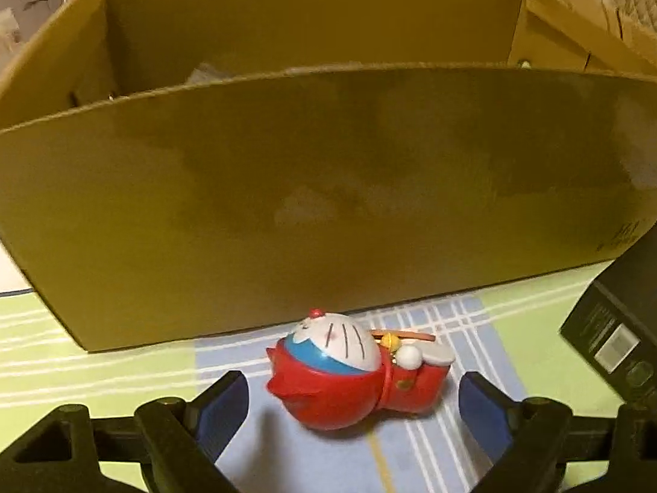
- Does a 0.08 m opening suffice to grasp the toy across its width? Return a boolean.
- True
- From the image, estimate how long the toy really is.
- 0.066 m.
